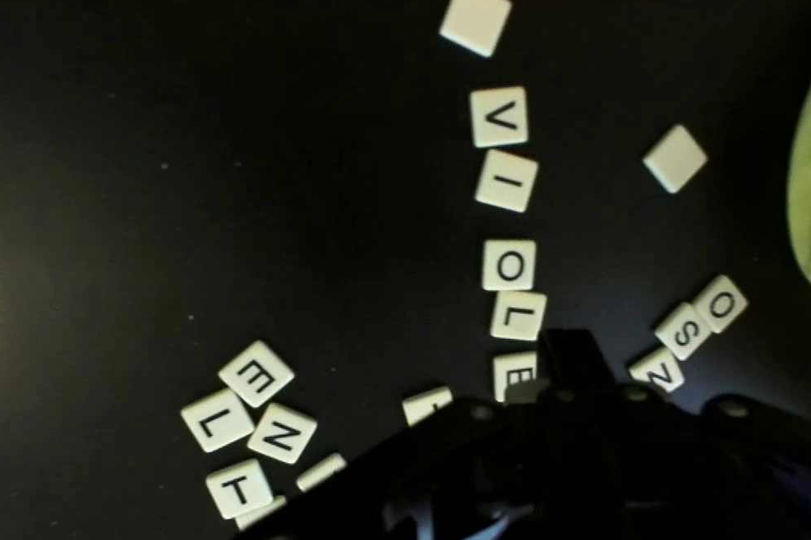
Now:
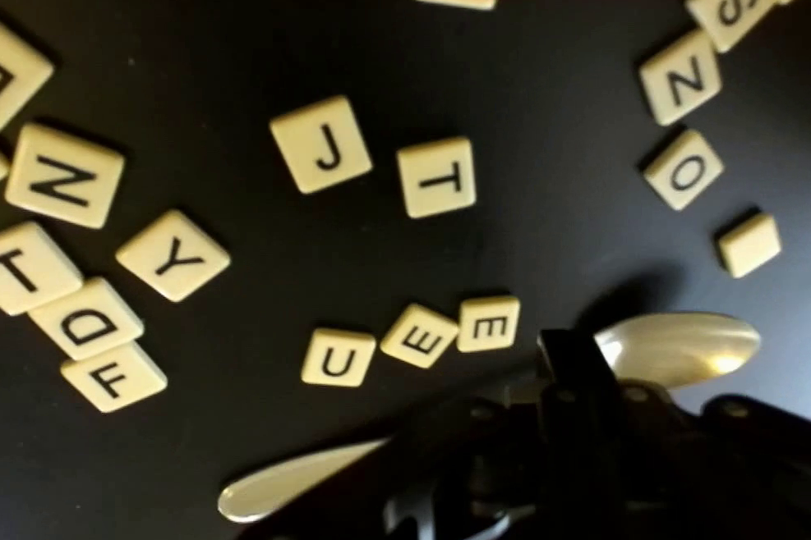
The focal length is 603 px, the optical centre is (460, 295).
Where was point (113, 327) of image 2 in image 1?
hidden
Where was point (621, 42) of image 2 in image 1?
[617, 350]
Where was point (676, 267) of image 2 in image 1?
hidden
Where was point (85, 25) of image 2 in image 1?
[312, 347]
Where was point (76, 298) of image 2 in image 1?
[263, 505]
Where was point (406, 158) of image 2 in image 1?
hidden
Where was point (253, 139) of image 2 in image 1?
[389, 406]
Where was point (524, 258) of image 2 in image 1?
hidden
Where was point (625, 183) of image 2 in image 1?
hidden
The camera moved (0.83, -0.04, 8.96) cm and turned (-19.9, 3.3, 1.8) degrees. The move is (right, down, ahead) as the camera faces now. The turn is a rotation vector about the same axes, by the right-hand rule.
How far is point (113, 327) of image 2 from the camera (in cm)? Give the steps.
Match in image 1: hidden, so can't triangulate
Estimated depth ≈ 15.8 cm
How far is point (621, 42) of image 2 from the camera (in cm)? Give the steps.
Match in image 1: (617, 350)
Lens distortion: small
Corrected for the turn = (617, 350) rotated by (19.9, -3.3, -1.8) degrees = (583, 133)
Parallax in y = 133 - 42 = 91 px
Pixels from centre = 133 - 295 = -162 px
Depth = (focal length · move down - pixels from centre · move ahead) / parallax = (603 · (-0.04) - (-162) · 8.96) / 91 = (-24.12 - (-1451.52)) / 91 = 1427.4 / 91 = 15.7 cm
